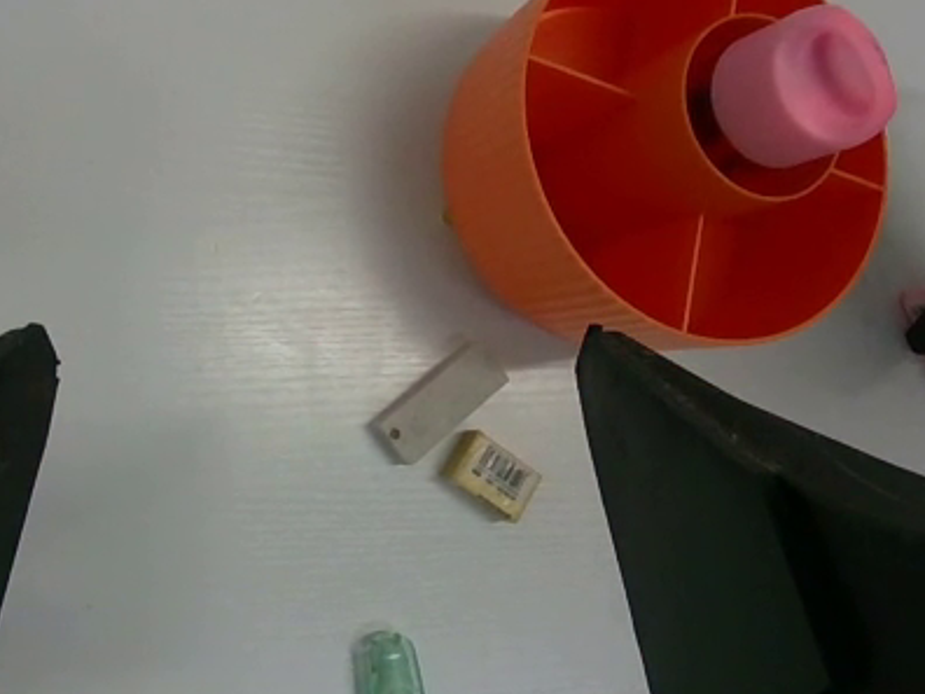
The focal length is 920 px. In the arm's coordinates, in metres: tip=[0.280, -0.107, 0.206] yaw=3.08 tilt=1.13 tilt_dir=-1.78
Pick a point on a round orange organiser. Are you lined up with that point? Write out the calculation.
Round orange organiser: at (608, 209)
Going straight down, the gripper lands at: (172, 407)
Gap right in the picture ≈ 0.142 m
Gap up in the picture ≈ 0.066 m
Picture right, in the arm's axes = (cos(yaw), sin(yaw)) = (cos(3.08), sin(3.08)) = (-0.998, 0.062)
Picture up, in the arm's axes = (-sin(yaw), cos(yaw)) = (-0.062, -0.998)
Move = gap right · picture right + gap up · picture up = 0.142 · (-0.998, 0.062) + 0.066 · (-0.062, -0.998) = (-0.146, -0.057) m
Target = tip + move = (0.280, -0.107) + (-0.146, -0.057) = (0.134, -0.164) m
Distance to move = √((-0.146)² + (-0.057)²) = 0.157 m
Lined up (within 0.02 m)? 0.157 ≥ 0.02, so no
